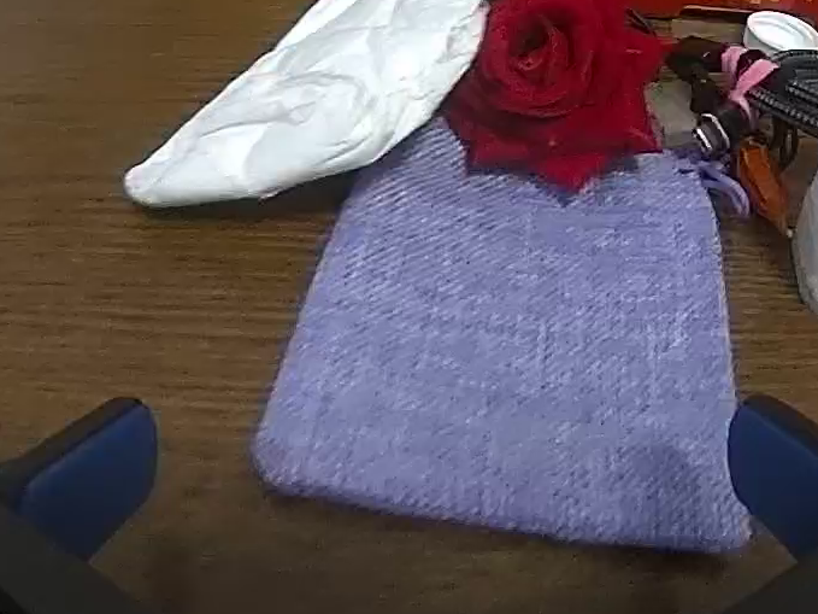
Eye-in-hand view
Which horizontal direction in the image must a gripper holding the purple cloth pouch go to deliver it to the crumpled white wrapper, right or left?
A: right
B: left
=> B: left
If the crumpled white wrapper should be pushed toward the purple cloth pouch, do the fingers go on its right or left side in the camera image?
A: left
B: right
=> A: left
